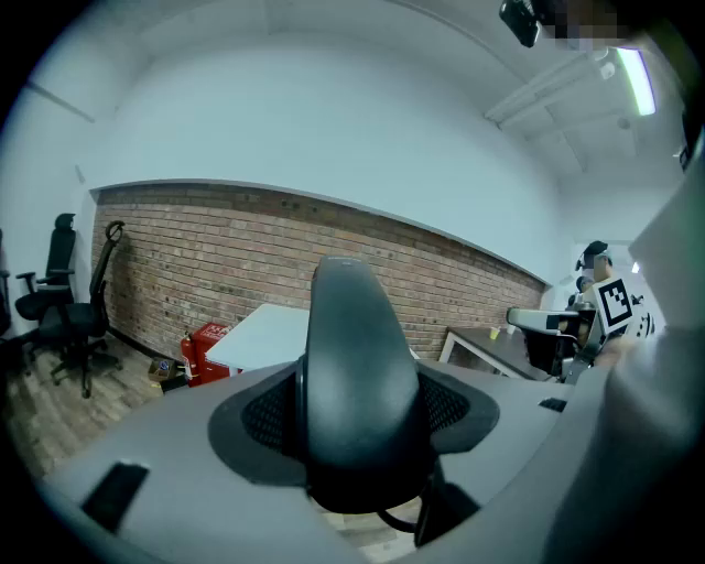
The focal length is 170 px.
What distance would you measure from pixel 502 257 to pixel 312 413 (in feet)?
5.457

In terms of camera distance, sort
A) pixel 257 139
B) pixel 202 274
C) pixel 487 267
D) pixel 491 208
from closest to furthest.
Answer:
pixel 257 139, pixel 202 274, pixel 491 208, pixel 487 267

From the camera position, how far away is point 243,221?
858 mm

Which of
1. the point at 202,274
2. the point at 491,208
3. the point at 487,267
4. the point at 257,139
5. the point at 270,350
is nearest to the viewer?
the point at 270,350

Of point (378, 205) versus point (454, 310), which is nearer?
point (378, 205)

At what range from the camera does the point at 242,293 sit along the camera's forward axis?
2.989ft

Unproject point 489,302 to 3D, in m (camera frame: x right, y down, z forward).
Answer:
(1.302, 0.198, 1.324)

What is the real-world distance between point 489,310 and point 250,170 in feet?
7.068

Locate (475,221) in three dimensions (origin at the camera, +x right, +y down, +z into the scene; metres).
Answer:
(0.879, -0.431, 1.005)

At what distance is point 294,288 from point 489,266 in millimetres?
1630

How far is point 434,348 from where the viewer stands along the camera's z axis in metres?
1.245

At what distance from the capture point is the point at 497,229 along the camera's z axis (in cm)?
106.0

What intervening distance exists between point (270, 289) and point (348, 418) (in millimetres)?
1002

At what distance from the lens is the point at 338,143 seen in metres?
0.765

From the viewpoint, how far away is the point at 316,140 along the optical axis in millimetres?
740

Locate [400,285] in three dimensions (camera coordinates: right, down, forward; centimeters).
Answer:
(32.0, 2.9, 110.4)

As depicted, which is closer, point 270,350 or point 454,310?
point 270,350

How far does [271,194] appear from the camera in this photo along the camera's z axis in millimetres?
866

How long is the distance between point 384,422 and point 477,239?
1.359 metres

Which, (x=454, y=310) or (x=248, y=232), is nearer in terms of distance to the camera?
(x=248, y=232)

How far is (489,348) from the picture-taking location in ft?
2.853

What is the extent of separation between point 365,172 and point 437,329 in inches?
48.54

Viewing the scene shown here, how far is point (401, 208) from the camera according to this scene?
35.09 inches
